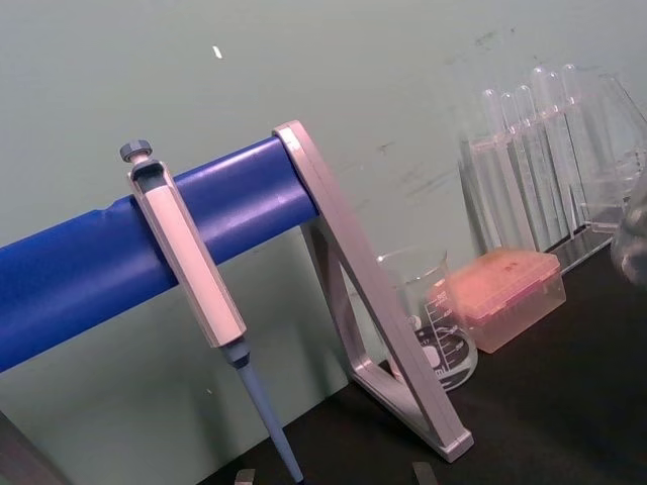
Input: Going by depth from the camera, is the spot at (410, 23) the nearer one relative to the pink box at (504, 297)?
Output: no
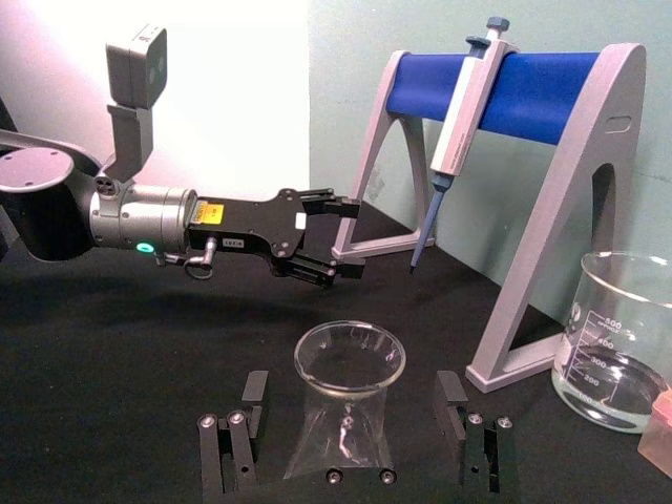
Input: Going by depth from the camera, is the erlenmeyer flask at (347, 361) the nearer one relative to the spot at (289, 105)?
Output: yes
